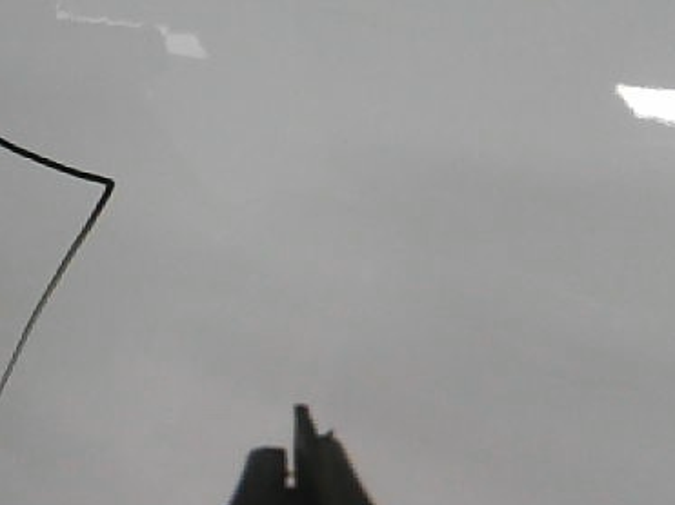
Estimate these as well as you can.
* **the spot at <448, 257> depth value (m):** 0.361
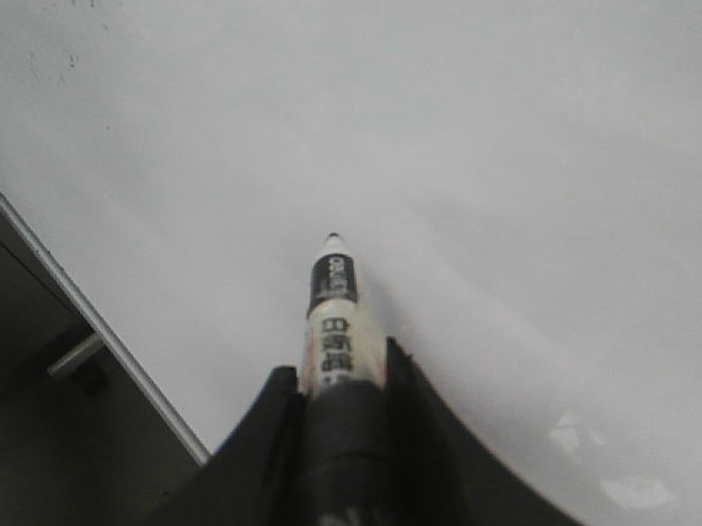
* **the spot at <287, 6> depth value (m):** 0.274
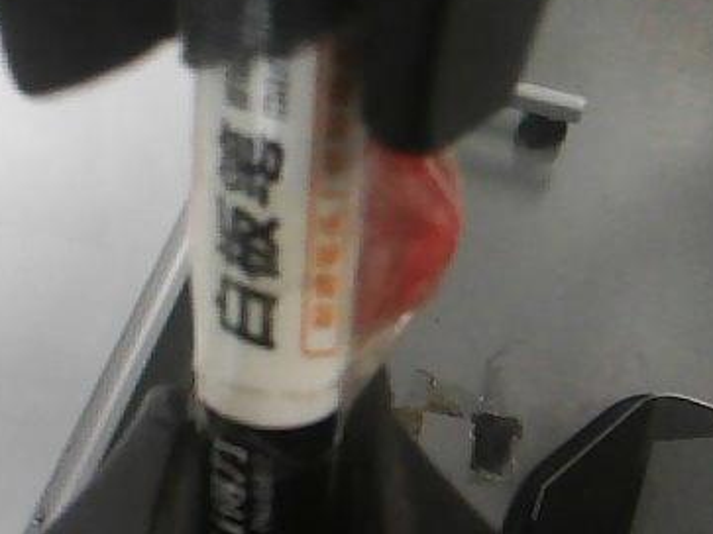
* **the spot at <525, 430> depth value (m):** 1.122
